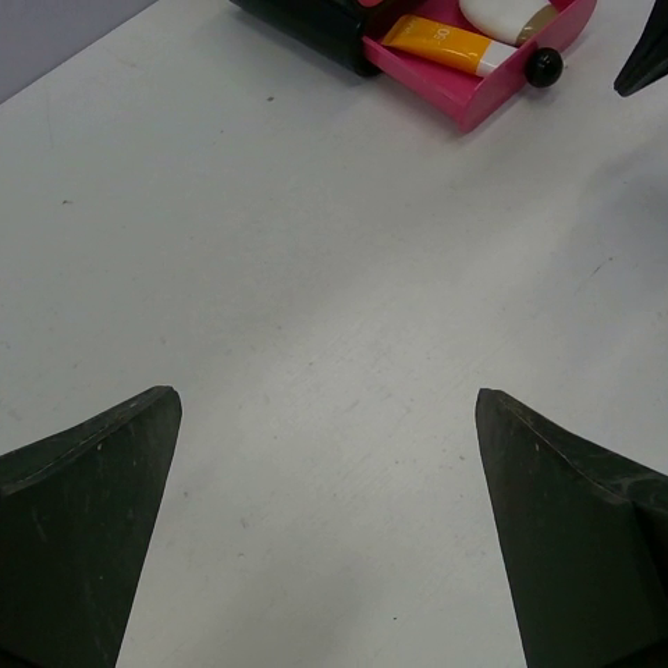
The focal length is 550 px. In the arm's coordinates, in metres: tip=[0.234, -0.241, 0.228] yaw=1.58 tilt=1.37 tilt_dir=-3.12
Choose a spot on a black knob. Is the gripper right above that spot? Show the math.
Black knob: at (544, 66)
Where the gripper would land: (371, 526)
Offset right in the image ≈ 0.151 m
Offset up in the image ≈ 0.347 m
Image right, in the arm's axes = (cos(yaw), sin(yaw)) = (cos(1.58), sin(1.58)) = (-0.009, 1.000)
Image up, in the arm's axes = (-sin(yaw), cos(yaw)) = (-1.000, -0.009)
Move = offset right * image right + offset up * image up = 0.151 * (-0.009, 1.000) + 0.347 * (-1.000, -0.009) = (-0.348, 0.148) m
Goal = tip + move = (0.234, -0.241) + (-0.348, 0.148) = (-0.114, -0.093) m
Length of the move = sqrt((-0.348)^2 + 0.148^2) = 0.378 m
Lined up (within 0.02 m)? 0.378 >= 0.02, so no
